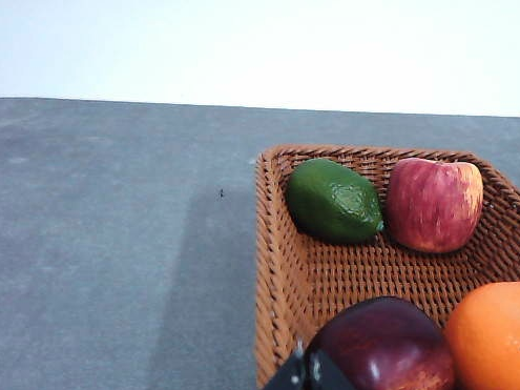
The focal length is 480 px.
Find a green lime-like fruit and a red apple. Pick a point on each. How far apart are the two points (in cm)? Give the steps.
Green lime-like fruit: at (332, 202), depth ≈ 34.9 cm
Red apple: at (435, 197), depth ≈ 33.3 cm
Gap across the image ≈ 7.1 cm
Depth gap = 34.9 - 33.3 = 1.6 cm
Straight-line distance = √(gap across the image² + depth gap²) = √(7.1² + 1.6²) = 7.3 cm
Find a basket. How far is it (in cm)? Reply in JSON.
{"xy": [309, 279], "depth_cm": 33.4}
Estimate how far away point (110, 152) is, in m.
0.526
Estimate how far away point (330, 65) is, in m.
0.685
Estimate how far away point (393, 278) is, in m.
0.346
